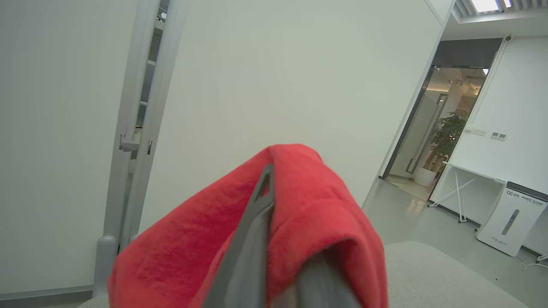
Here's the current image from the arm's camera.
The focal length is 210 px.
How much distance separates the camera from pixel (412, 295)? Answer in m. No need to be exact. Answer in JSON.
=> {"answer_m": 0.4}
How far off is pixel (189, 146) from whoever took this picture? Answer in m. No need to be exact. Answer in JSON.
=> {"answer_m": 0.5}
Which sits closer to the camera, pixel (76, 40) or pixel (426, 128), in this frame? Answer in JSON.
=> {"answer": "pixel (76, 40)"}
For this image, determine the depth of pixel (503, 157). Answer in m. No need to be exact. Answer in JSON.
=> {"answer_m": 2.1}
